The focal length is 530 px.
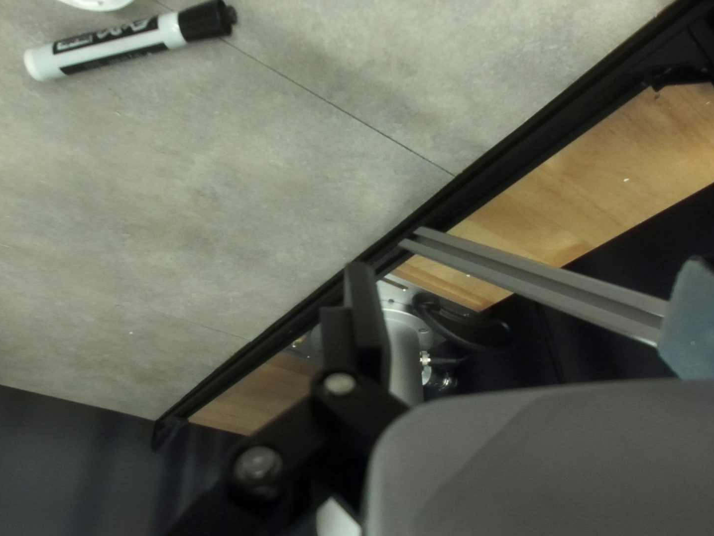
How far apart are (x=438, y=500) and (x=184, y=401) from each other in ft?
2.311

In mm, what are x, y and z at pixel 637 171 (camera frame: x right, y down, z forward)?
(192, -66, 378)

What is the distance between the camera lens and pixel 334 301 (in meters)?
0.497

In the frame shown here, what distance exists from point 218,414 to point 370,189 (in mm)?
512

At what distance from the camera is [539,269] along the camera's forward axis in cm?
32.6

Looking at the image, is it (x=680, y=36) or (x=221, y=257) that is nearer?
(x=680, y=36)

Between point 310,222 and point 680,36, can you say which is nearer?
point 680,36

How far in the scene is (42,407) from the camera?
732mm

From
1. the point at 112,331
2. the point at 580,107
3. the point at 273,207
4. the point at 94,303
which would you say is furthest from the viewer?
the point at 112,331

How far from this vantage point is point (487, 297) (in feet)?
1.722

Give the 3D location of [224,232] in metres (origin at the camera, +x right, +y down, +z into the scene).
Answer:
(-0.107, -0.029, 0.426)

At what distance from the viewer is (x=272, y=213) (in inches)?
15.99

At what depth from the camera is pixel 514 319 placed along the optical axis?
0.549m

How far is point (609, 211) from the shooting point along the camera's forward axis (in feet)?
1.359

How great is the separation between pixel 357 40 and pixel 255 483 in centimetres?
25.5

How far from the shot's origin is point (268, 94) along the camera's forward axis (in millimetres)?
318

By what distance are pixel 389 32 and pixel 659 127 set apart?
18.4cm

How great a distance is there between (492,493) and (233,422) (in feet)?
2.553

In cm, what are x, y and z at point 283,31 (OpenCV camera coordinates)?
(-4.0, -12.6, 28.5)

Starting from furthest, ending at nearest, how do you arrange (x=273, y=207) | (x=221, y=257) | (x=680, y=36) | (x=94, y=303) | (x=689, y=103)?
(x=94, y=303), (x=221, y=257), (x=273, y=207), (x=689, y=103), (x=680, y=36)

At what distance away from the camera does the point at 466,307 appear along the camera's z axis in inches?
21.08

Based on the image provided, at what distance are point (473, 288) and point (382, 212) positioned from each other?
156 mm

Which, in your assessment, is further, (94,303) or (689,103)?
(94,303)
